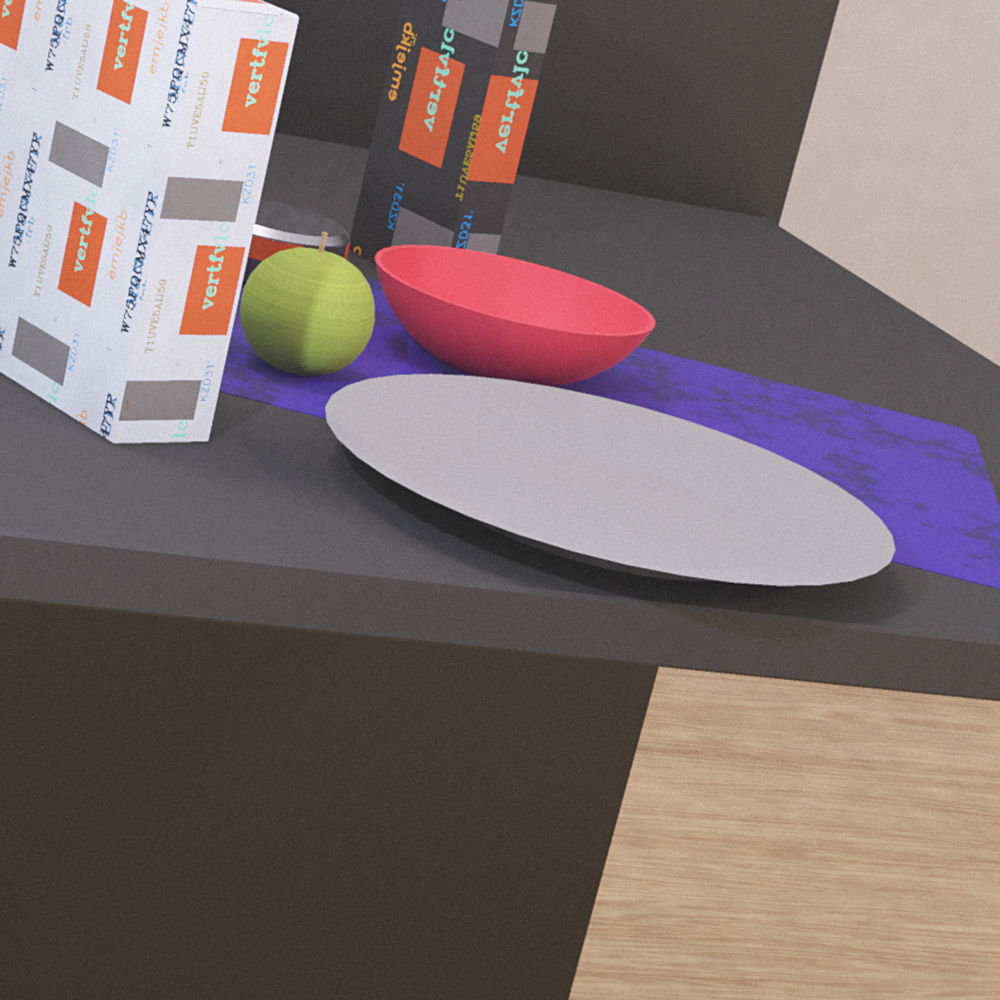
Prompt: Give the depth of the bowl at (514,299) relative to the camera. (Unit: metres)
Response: ~1.53 meters.

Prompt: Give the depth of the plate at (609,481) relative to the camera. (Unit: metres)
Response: ~1.29 meters.

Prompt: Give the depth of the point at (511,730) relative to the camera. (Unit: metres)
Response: ~2.23 meters.

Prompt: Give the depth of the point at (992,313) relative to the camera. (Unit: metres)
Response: ~5.09 meters.

